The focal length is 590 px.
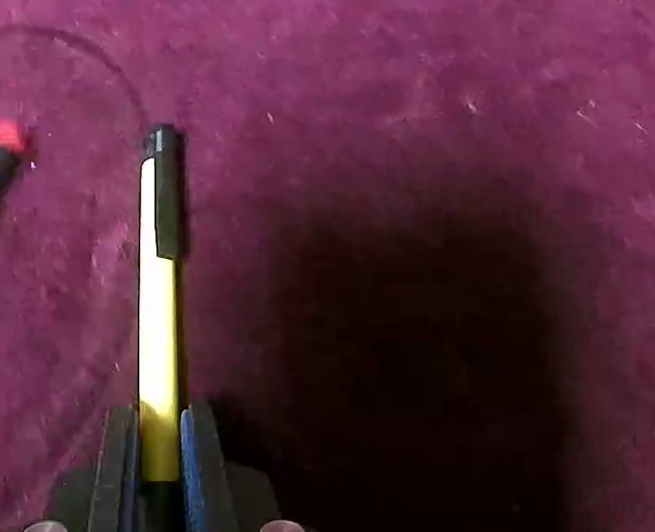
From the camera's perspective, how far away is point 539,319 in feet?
0.407

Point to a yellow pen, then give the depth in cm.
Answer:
(157, 318), 13.3 cm

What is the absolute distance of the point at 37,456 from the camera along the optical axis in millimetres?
128

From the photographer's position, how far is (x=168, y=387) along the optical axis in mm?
125

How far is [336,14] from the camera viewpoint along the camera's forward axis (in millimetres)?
169

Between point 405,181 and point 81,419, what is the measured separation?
99 millimetres

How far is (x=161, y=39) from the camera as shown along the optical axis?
18.0 centimetres

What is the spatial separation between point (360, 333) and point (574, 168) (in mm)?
68

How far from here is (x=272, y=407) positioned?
4.96 inches

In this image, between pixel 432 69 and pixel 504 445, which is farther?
pixel 432 69

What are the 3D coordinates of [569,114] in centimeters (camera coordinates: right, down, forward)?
(6.6, -3.8, 14.2)

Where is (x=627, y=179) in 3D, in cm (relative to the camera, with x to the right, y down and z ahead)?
(7.7, -2.1, 13.2)

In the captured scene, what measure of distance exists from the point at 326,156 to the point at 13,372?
0.102 meters

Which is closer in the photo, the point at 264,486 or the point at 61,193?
the point at 264,486

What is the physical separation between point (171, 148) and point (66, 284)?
0.048 meters

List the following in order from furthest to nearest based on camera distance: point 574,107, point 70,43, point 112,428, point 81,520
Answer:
1. point 70,43
2. point 574,107
3. point 112,428
4. point 81,520

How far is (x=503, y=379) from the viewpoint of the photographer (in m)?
0.120

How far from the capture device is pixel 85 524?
0.076 m
